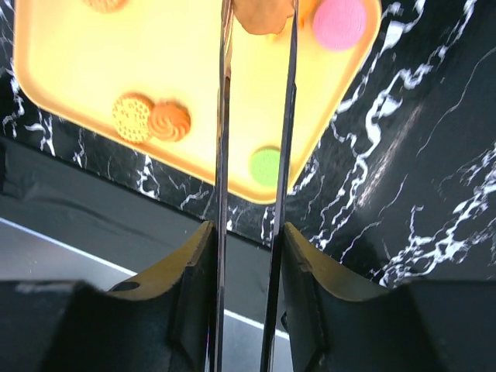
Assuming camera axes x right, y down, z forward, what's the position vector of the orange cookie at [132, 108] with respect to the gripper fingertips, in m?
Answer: (-0.118, -0.100, 0.154)
